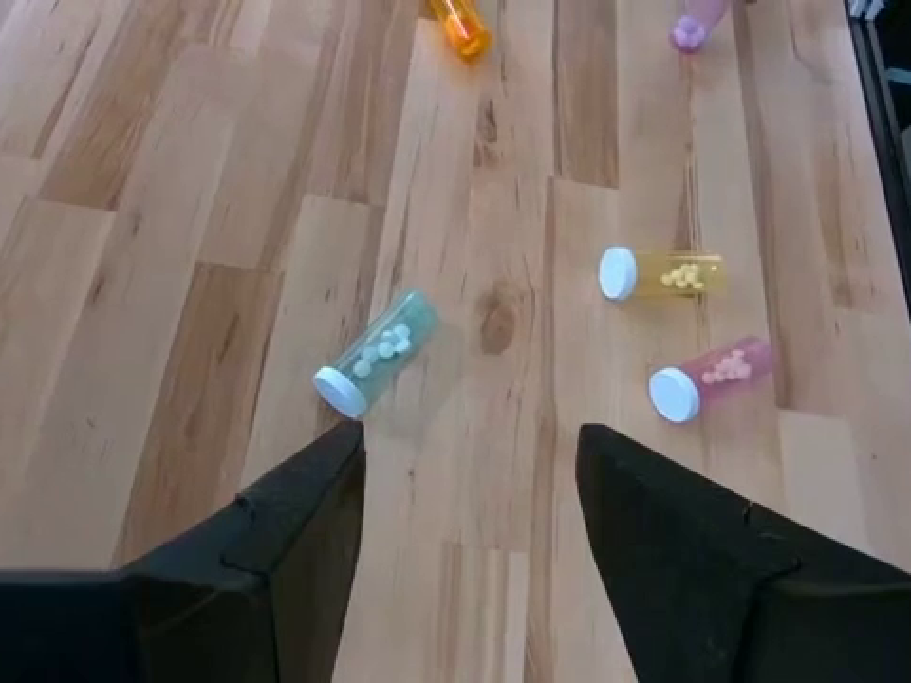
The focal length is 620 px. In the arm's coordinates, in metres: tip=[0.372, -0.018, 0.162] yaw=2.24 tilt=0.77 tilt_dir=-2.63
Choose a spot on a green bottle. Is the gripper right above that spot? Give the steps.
Green bottle: pixel (376, 355)
Spot straight below the gripper: (391, 546)
Gap right in the picture ≈ -0.011 m
Gap up in the picture ≈ 0.081 m
Picture right, in the arm's axes = (cos(yaw), sin(yaw)) = (cos(2.24), sin(2.24)) = (-0.620, 0.784)
Picture up, in the arm's axes = (-sin(yaw), cos(yaw)) = (-0.784, -0.620)
Move = gap right * picture right + gap up * picture up = -0.011 * (-0.620, 0.784) + 0.081 * (-0.784, -0.620) = (-0.057, -0.059) m
New position = tip + move = (0.372, -0.018) + (-0.057, -0.059) = (0.315, -0.077) m
Length of the move = sqrt((-0.057)^2 + (-0.059)^2) = 0.082 m
Lined up (within 0.02 m)? 0.082 >= 0.02, so no
